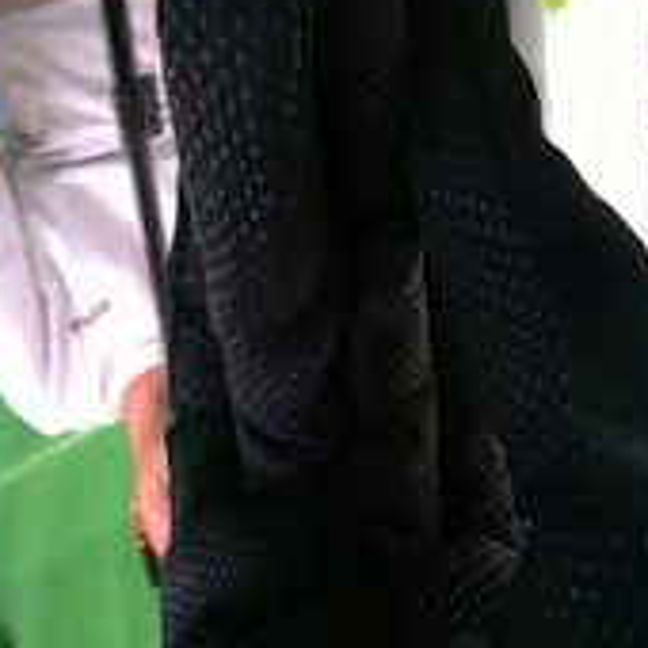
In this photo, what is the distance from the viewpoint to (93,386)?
0.694m

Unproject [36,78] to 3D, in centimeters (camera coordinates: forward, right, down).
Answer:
(57.9, -39.2, -18.9)

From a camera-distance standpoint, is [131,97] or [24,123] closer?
[131,97]

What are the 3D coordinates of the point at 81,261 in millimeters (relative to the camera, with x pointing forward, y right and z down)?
(641, -359, -53)

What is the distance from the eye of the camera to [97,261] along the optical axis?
645 mm

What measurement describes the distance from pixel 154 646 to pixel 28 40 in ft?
3.568

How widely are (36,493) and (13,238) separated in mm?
726

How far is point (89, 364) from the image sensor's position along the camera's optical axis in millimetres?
681

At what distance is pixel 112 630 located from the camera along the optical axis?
128.6 centimetres

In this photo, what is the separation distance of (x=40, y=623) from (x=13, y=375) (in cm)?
76.3

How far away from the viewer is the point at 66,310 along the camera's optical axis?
25.93 inches

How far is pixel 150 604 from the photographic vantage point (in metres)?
1.317

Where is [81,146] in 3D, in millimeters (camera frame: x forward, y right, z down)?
(607, -343, -142)

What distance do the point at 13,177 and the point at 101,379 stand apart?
20.5 centimetres

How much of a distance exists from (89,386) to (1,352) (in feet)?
0.387

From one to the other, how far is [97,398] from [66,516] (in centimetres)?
65.0

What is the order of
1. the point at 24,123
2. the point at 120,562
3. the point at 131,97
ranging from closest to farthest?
1. the point at 131,97
2. the point at 24,123
3. the point at 120,562

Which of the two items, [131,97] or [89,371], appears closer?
[131,97]

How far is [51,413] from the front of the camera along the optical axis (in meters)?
0.687

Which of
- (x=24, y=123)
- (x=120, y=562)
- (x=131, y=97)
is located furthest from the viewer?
(x=120, y=562)

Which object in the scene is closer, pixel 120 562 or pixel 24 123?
pixel 24 123

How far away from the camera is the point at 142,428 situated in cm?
69.6

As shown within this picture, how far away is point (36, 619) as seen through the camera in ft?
3.951
